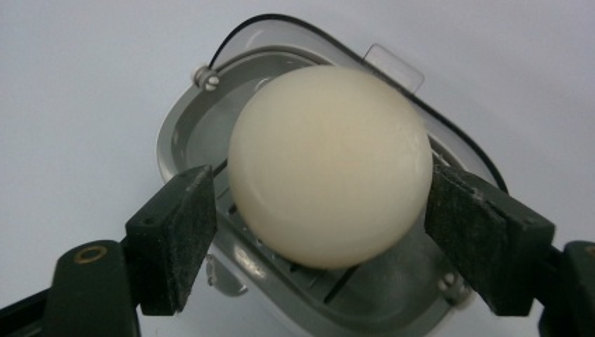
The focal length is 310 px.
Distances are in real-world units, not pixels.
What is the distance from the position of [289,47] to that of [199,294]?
0.130 m

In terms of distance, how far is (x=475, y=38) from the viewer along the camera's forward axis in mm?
152

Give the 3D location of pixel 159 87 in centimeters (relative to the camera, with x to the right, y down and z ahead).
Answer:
(-8.3, -4.8, 18.3)

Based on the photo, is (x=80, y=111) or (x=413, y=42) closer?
(x=413, y=42)

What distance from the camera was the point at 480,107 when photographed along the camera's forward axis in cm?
14.7

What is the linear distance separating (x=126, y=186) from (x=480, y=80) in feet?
0.653

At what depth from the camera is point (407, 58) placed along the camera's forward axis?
157 millimetres

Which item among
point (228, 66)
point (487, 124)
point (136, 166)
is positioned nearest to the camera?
point (228, 66)

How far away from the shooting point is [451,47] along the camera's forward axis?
154 millimetres

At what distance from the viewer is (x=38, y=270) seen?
7.10 inches

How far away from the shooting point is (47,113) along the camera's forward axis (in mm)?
197

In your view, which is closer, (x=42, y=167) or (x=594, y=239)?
(x=594, y=239)

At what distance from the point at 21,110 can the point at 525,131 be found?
0.975 feet

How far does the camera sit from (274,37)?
4.85 inches

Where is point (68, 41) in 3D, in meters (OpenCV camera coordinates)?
(-0.154, -0.085, 0.203)

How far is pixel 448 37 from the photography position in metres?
0.155

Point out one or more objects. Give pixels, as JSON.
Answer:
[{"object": "cream-coloured egg", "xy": [330, 164]}, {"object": "clear hinged lid", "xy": [396, 59]}]

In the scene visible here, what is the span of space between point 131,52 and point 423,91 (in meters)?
0.176
